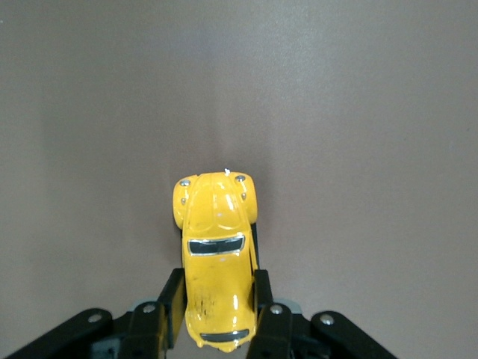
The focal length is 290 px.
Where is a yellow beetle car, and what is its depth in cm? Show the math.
Location: (214, 205)
Edges: (183, 265), (257, 257)
Size in pixels = √((257 − 183)² + (265 − 257)²) = 74 px
Actual size ≈ 4.0 cm
Depth = focal length × actual size / size in pixels = 290 × 4.0 / 74 = 15.7 cm
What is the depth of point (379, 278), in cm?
18.6
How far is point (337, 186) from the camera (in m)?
0.184
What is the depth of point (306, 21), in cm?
18.1
